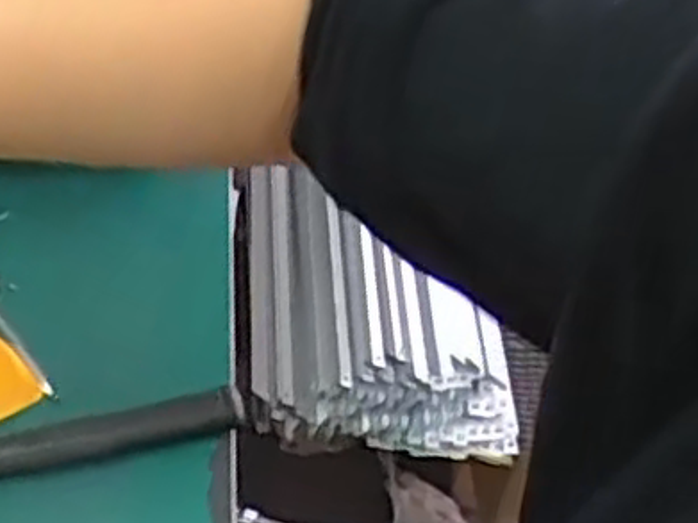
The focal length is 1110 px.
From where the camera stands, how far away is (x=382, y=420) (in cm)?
75.5

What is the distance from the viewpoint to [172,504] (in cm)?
53.7

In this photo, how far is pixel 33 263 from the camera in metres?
0.600

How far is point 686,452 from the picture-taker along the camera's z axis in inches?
11.41

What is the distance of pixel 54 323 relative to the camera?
600 mm

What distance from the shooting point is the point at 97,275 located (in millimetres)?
602

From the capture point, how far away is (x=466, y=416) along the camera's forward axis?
0.768 m

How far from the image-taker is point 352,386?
74.6cm

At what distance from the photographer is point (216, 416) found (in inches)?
21.68
